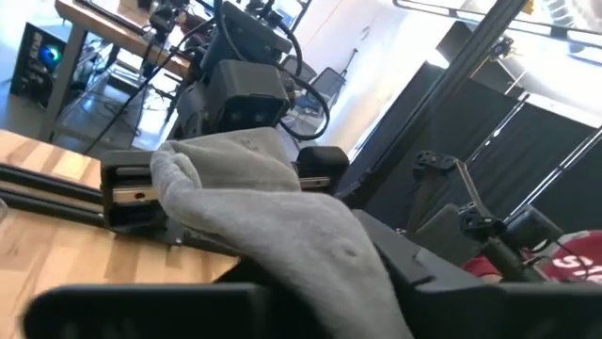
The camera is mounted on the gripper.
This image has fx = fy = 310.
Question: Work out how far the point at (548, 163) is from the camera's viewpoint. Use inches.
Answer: 81.1

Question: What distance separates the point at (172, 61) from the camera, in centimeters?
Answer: 146.6

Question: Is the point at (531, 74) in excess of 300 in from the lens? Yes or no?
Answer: No.

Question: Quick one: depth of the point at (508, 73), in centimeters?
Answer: 338.3

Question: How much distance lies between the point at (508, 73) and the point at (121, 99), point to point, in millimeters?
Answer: 3910

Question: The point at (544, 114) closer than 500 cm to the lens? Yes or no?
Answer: Yes.

